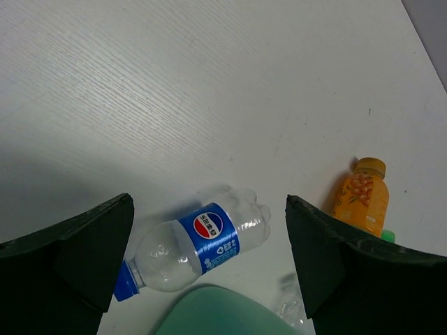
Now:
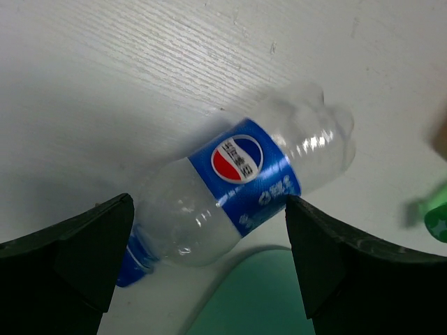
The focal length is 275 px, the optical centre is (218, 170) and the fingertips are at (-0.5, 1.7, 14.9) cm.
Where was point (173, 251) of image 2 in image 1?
[157, 279]
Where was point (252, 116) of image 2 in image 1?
[217, 202]
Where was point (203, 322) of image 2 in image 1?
out of view
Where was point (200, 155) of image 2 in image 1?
[186, 220]
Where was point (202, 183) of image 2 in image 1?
[187, 236]
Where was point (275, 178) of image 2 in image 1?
[227, 239]
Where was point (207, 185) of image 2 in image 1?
[189, 237]
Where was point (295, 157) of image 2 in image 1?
[239, 230]
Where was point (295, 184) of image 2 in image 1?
[237, 245]
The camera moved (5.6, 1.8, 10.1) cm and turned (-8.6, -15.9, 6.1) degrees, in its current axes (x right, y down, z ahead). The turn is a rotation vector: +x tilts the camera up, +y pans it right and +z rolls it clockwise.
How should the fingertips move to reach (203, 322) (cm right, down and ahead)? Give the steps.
Same point in image 1: out of view, so can't triangulate
Estimated depth ≈ 20.1 cm
Right of the camera = (x − centre x) × depth / focal length = (203 − 218) × 20.1 / 275 = -1.1 cm
Down from the camera = (y − centre y) × depth / focal length = (322 − 170) × 20.1 / 275 = 11.1 cm
From the fingertips = (right, down, depth) − fingertips = (-1.1, 11.1, 20.1) − (-0.5, 1.7, 14.9) = (-0.6, 9.4, 5.2) cm
Between the fingers? no
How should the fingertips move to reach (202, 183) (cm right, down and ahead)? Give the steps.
Same point in image 1: (187, 236)
Lens distortion: small
With the camera's turn undone = (187, 236) rotated by (8.6, 15.9, -6.1) degrees = (269, 193)
Parallax in x = 269 − 202 = 67 px
Pixels from centre = 269 − 218 = 51 px
Depth = (focal length × move right − pixels from centre × move ahead) / parallax = (275 × 5.6 − 51 × 10.1) / 67 = (1540 − 515.1) / 67 = 1024.9 / 67 = 15.3 cm
Right of the camera = (x − centre x) × depth / focal length = (202 − 218) × 15.3 / 275 = -0.9 cm
Down from the camera = (y − centre y) × depth / focal length = (183 − 170) × 15.3 / 275 = 0.7 cm
From the fingertips = (right, down, depth) − fingertips = (-0.9, 0.7, 15.3) − (-0.5, 1.7, 14.9) = (-0.4, -1.0, 0.4) cm
Between the fingers? maybe
